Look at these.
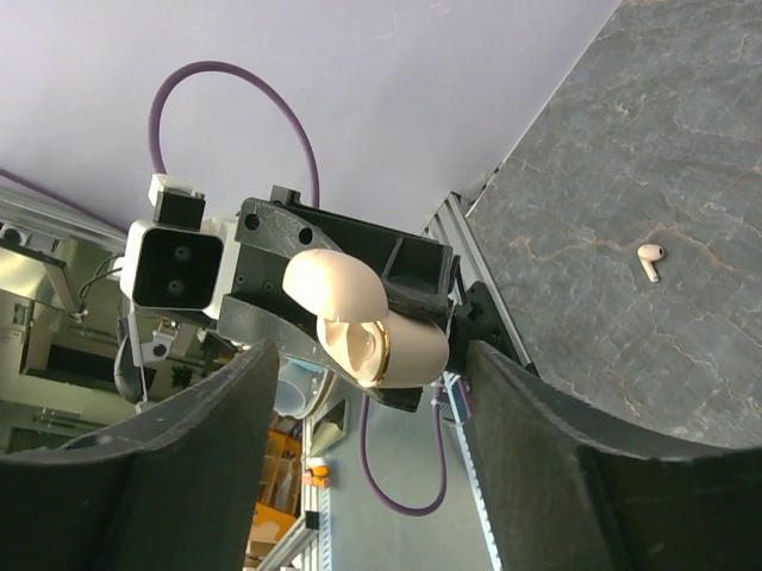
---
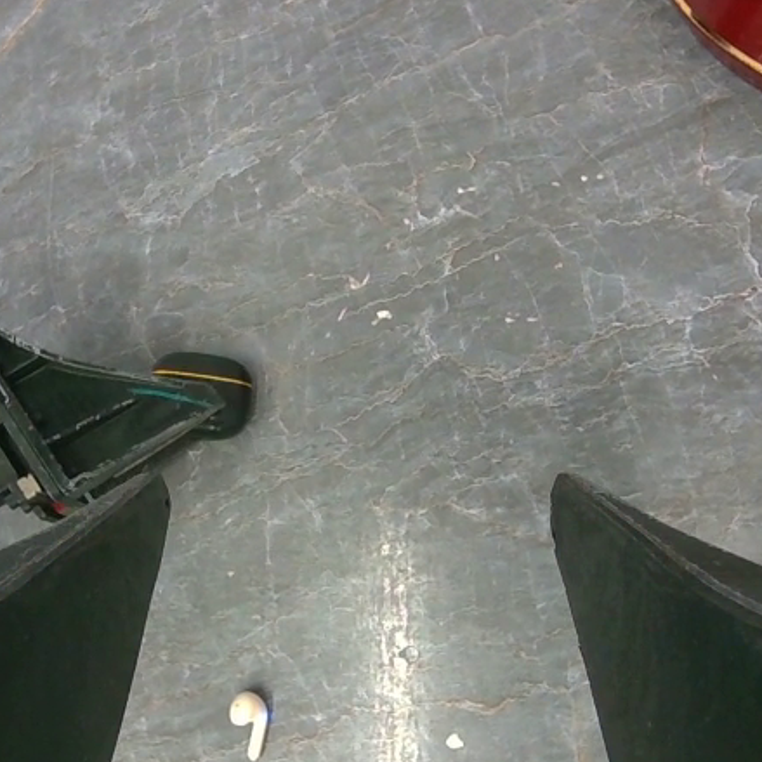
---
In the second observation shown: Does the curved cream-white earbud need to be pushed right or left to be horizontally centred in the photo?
Right.
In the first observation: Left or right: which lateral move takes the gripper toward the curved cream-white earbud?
Right.
